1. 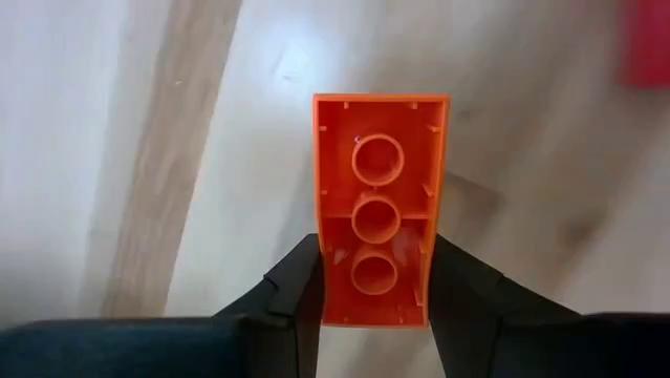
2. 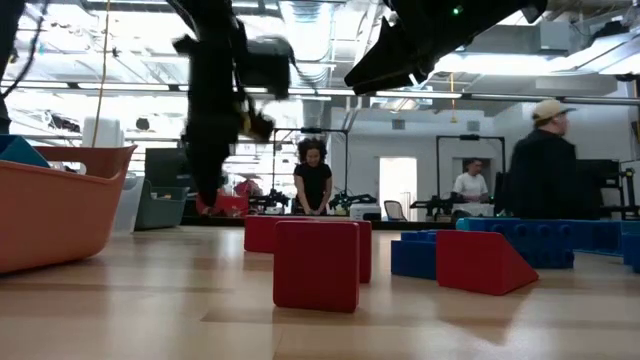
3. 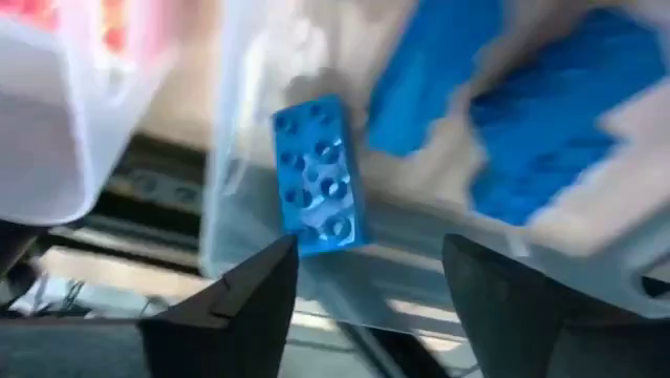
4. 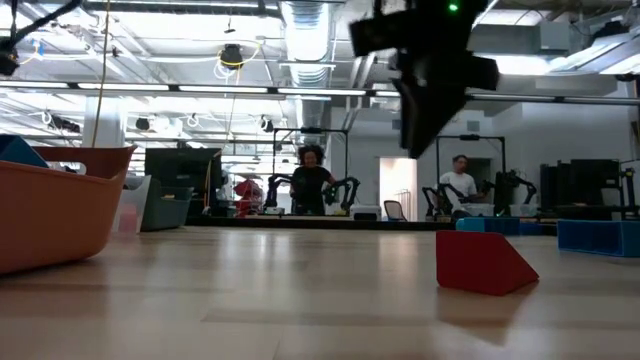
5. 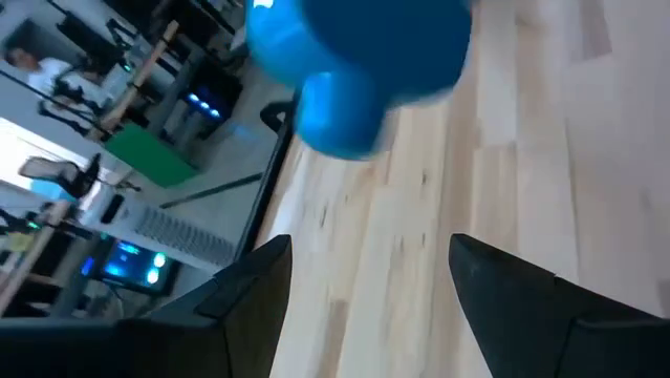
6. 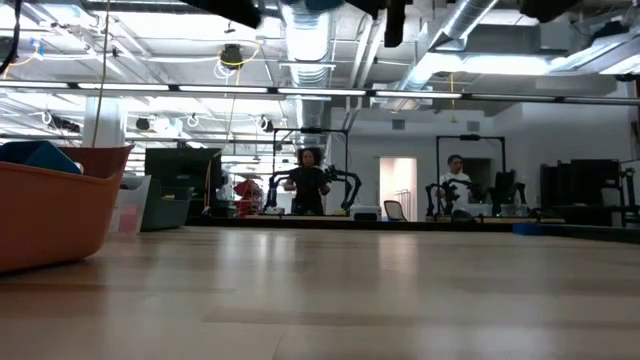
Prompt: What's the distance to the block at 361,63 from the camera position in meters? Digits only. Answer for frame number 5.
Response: 0.10

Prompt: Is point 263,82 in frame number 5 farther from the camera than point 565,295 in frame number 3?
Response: yes

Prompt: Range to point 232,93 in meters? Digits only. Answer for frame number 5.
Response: 3.61

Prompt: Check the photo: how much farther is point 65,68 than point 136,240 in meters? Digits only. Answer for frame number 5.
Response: 2.09

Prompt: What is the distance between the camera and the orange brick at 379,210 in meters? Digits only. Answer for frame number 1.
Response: 0.09

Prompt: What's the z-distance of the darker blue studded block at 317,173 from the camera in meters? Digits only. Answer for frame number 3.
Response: 0.14

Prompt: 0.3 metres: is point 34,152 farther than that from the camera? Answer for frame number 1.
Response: no

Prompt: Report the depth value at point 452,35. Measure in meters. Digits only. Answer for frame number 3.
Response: 0.12

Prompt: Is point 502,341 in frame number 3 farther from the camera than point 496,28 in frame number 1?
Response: no

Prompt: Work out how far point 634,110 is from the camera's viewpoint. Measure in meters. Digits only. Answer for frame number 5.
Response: 0.29

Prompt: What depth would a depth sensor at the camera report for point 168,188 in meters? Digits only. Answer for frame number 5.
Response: 3.67

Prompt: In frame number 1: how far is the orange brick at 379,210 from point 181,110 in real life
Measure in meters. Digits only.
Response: 0.10

